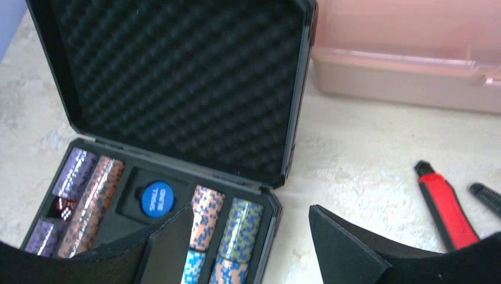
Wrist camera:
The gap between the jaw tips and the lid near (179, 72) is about 0.212 meters.
